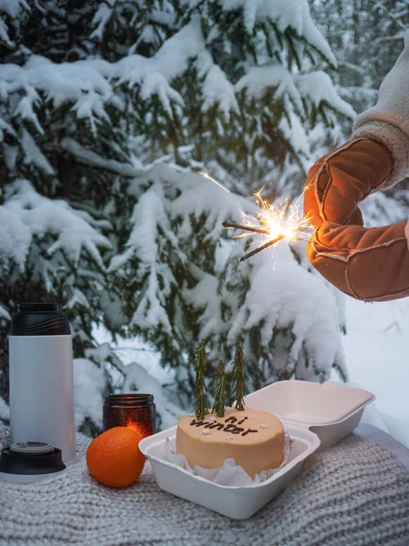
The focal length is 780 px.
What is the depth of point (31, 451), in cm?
85.5
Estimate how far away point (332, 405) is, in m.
0.995
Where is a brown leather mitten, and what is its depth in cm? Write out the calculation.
Pixel: (345, 182)
Edges: (309, 218), (382, 145)
Size in the image = √((382 − 309)² + (218 − 145)²) = 103 px
Real size ≈ 11.5 cm
Distance from the camera = focal length × real size / size in the image = 780 × 11.5 / 103 = 87.1 cm
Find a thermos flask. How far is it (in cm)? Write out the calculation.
Pixel: (42, 378)
Edges: (36, 303), (64, 461)
Size in the image = √((64 − 36)² + (461 − 303)²) = 160 px
Real size ≈ 18.4 cm
Distance from the camera = focal length × real size / size in the image = 780 × 18.4 / 160 = 89.7 cm
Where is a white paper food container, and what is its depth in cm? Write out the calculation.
Pixel: (297, 420)
Edges: (172, 493), (370, 393)
Size in the image = √((370 − 172)² + (493 − 393)²) = 222 px
Real size ≈ 25.0 cm
Distance from the camera = focal length × real size / size in the image = 780 × 25.0 / 222 = 87.8 cm
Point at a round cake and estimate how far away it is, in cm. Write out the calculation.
Pixel: (232, 439)
Edges: (176, 438), (284, 442)
Size in the image = √((284 − 176)² + (442 − 438)²) = 108 px
Real size ≈ 10.8 cm
Distance from the camera = focal length × real size / size in the image = 780 × 10.8 / 108 = 78.0 cm
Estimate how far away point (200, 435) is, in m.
0.788
